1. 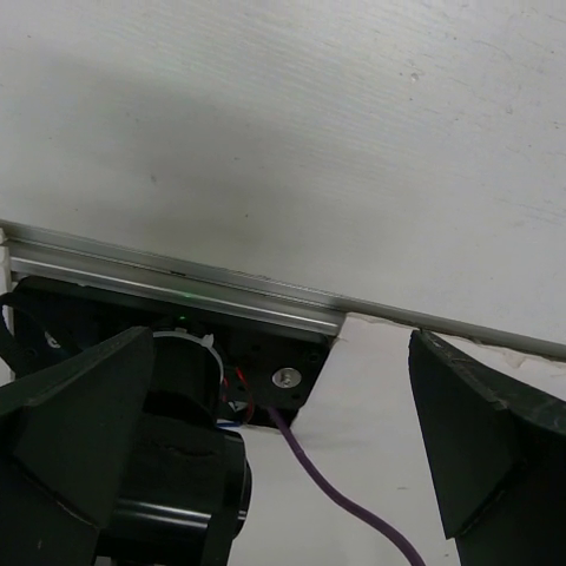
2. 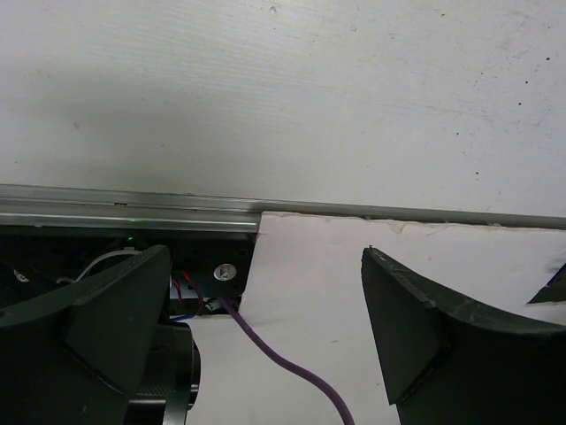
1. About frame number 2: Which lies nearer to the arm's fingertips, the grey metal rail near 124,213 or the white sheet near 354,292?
the grey metal rail
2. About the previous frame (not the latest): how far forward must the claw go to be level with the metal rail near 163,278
10.2 centimetres
